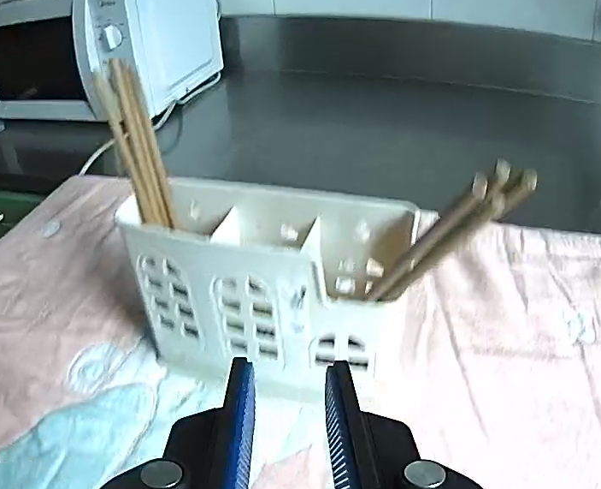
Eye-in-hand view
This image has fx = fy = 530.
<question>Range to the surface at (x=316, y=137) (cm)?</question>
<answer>79.2 cm</answer>
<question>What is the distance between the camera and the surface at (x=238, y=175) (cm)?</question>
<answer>69.8 cm</answer>
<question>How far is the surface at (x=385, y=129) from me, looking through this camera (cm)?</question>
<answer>80.7 cm</answer>
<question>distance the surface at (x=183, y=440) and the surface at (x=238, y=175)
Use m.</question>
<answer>0.623 m</answer>
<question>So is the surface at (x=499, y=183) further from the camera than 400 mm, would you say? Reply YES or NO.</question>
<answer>NO</answer>
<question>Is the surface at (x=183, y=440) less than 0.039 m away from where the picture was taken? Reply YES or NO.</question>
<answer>NO</answer>
